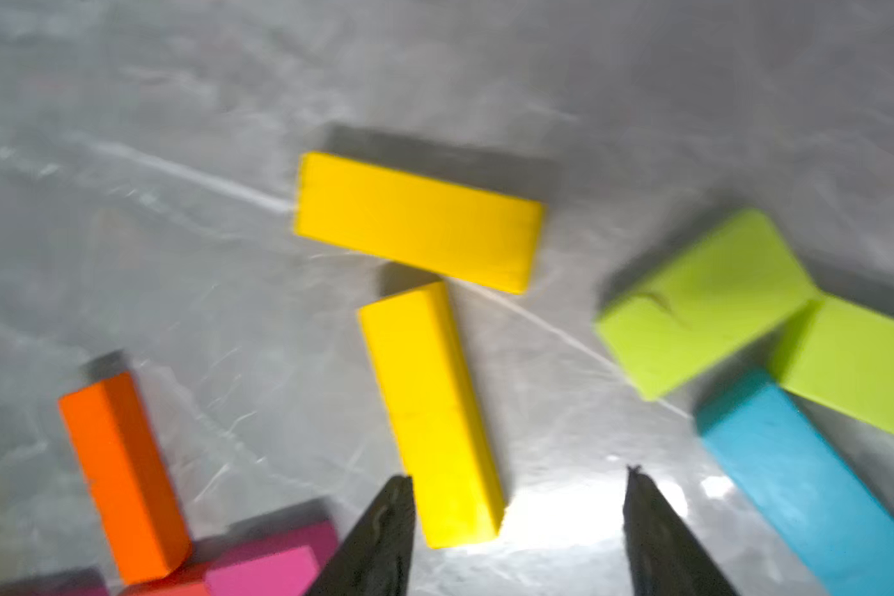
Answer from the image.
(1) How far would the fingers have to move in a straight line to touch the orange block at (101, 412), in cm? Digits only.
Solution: 21.2
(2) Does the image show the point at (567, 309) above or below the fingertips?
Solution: above
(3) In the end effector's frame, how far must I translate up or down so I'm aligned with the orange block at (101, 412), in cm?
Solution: down 6.1
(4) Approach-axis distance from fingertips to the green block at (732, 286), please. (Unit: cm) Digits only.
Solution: 5.4
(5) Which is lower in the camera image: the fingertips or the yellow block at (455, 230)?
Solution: the fingertips
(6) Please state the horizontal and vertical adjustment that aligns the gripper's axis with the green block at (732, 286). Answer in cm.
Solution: right 7.1 / up 2.0
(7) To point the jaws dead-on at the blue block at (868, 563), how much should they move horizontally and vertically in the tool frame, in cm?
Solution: right 11.2 / down 5.0
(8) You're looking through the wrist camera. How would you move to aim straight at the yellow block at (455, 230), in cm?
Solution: left 1.7 / up 2.8
